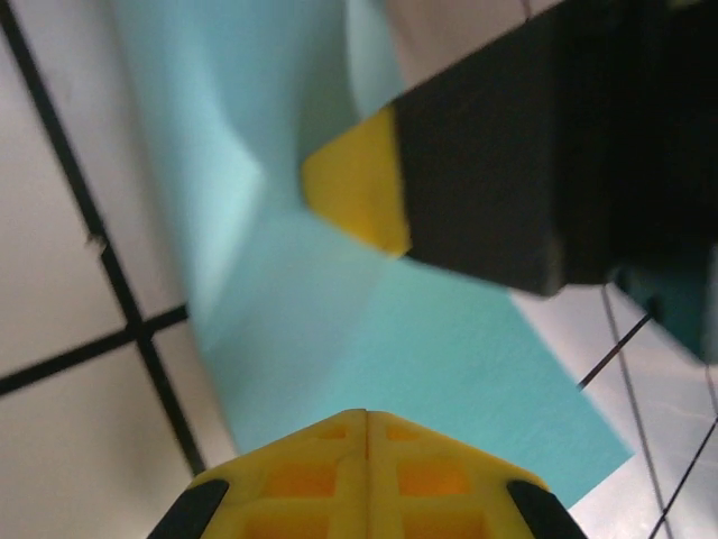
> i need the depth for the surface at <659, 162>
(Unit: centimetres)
8.9 centimetres.
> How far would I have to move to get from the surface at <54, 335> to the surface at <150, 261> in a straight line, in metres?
0.025 metres.
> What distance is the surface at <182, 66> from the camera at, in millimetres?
111 millimetres.
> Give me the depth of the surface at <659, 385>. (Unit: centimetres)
24.9 centimetres.
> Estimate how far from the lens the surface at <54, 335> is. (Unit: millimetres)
92 millimetres.
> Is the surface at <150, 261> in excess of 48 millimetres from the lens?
Yes.
